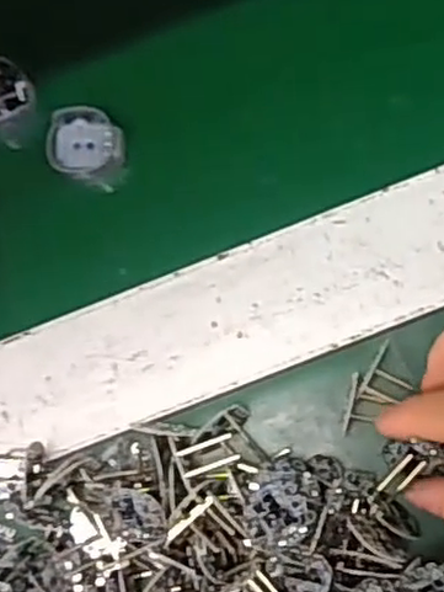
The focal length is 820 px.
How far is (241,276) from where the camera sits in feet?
1.052

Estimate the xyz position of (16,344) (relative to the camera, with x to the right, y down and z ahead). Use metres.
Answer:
(-0.078, 0.019, 0.327)

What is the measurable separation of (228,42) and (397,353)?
0.151m

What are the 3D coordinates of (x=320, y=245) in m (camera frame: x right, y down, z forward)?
(0.038, -0.019, 0.318)

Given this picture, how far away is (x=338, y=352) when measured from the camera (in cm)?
31.2

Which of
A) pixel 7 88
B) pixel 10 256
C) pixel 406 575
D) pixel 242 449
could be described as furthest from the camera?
pixel 10 256

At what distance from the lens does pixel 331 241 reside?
1.040 ft

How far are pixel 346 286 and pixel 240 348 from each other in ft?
0.153

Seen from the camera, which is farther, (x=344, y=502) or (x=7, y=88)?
(x=7, y=88)

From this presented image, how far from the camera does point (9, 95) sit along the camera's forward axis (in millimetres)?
348

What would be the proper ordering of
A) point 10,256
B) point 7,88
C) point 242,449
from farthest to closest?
point 10,256 > point 7,88 > point 242,449

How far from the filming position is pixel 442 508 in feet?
0.886

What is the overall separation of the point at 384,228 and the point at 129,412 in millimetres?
119

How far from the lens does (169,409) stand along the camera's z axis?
316mm

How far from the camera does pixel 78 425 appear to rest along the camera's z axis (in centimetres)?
31.9

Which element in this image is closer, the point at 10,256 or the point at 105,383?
the point at 105,383

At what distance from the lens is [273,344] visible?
0.313m

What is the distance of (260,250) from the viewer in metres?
0.321

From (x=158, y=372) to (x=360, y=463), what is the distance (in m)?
0.085

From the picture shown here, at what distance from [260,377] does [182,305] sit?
40 mm

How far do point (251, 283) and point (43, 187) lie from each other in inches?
4.53

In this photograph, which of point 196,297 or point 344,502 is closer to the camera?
point 344,502

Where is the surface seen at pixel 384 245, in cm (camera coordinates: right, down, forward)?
(6.1, -1.9, 31.3)
